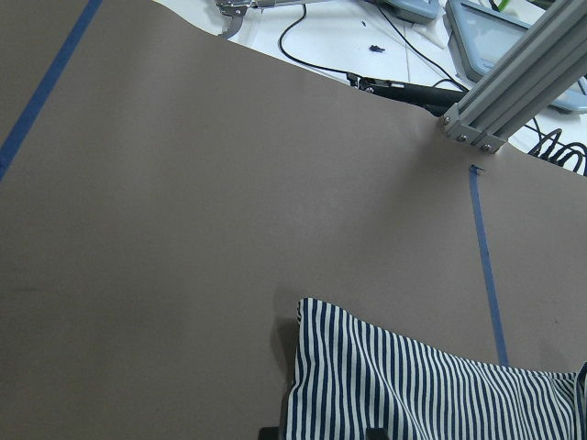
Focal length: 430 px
1. From the viewpoint of this shot, is the spot at pixel [462, 250] under 80 cm away?
yep
2. Report the depth value at the spot at pixel [70, 391].
23.4 cm
3. Depth check: is the spot at pixel [346, 126] in front of the spot at pixel [212, 194] from the camera's point of view?
nope
